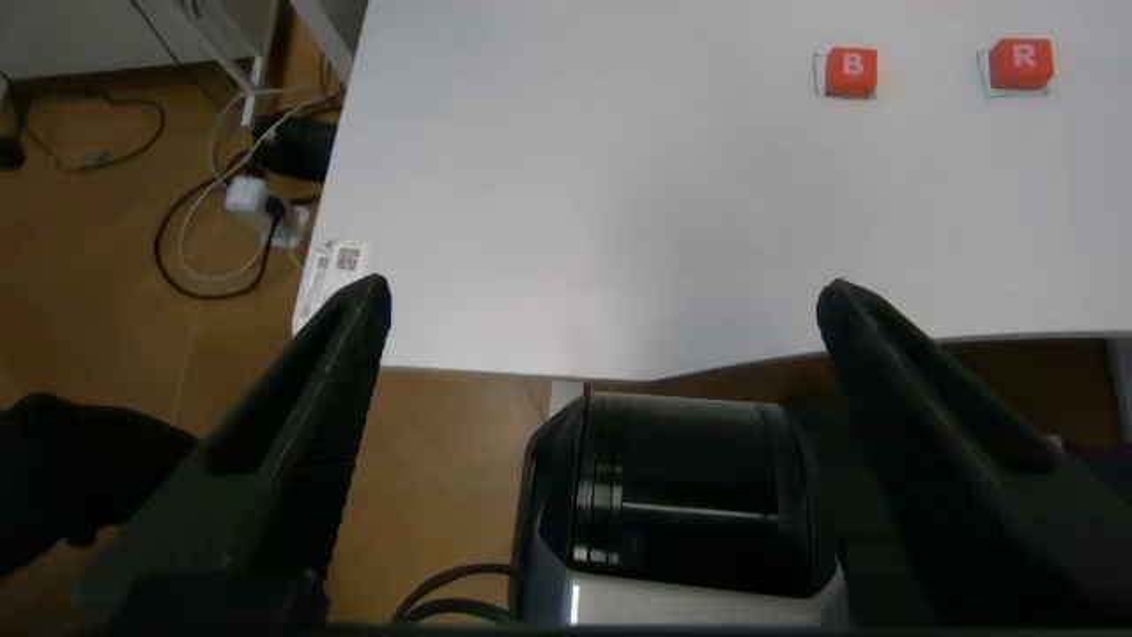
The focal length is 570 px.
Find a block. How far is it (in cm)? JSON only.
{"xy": [1019, 53], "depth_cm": 37.7}
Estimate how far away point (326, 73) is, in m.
1.356
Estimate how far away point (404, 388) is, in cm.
114.2
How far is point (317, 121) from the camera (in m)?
1.296
